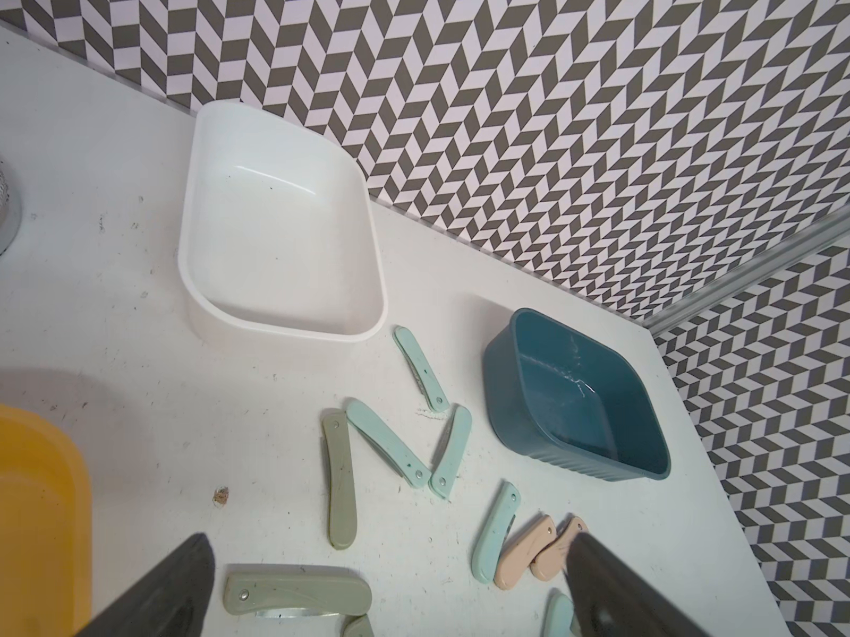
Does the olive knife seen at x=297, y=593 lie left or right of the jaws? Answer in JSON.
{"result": "left"}
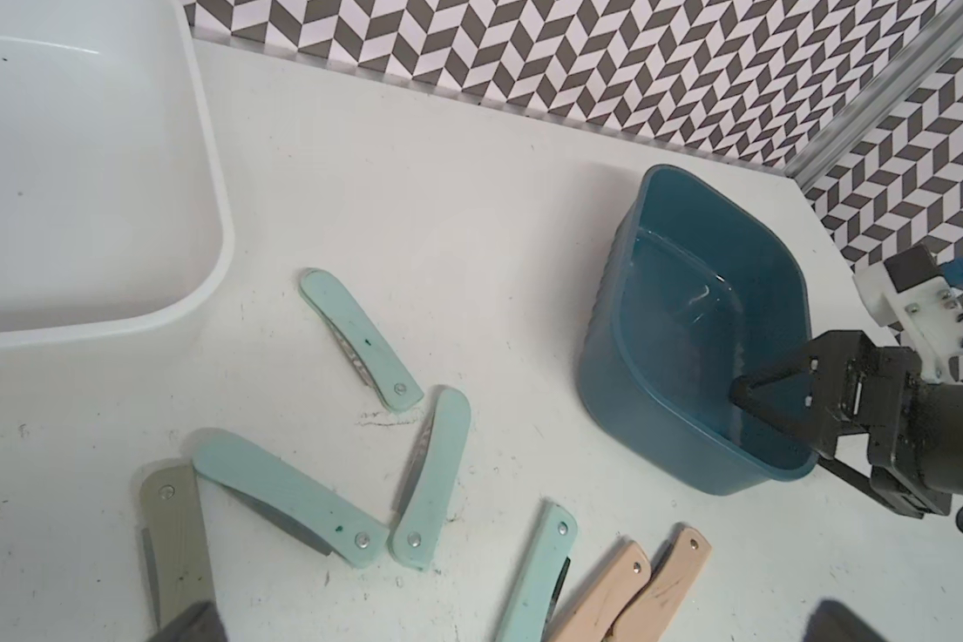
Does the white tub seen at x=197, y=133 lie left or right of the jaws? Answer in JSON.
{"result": "left"}
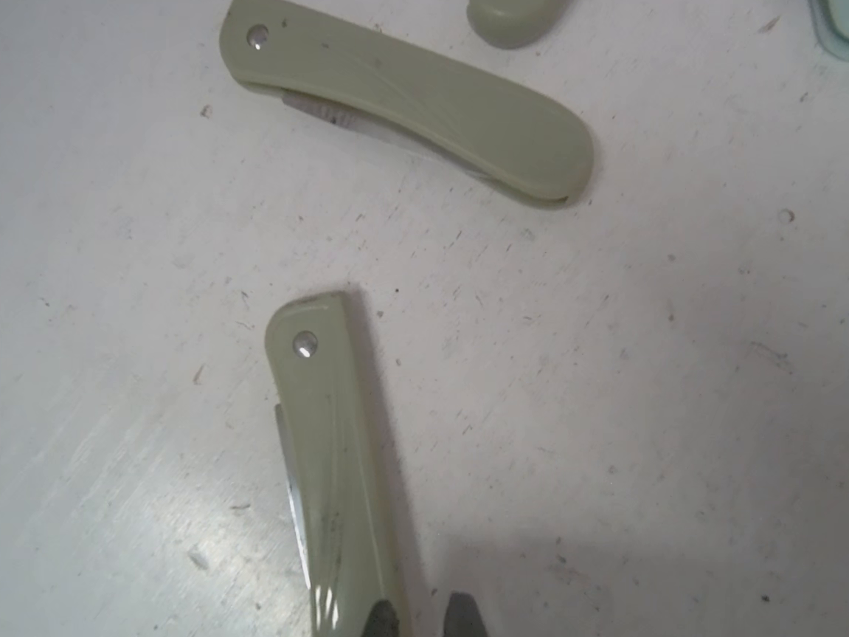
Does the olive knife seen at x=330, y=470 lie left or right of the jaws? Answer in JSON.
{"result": "left"}
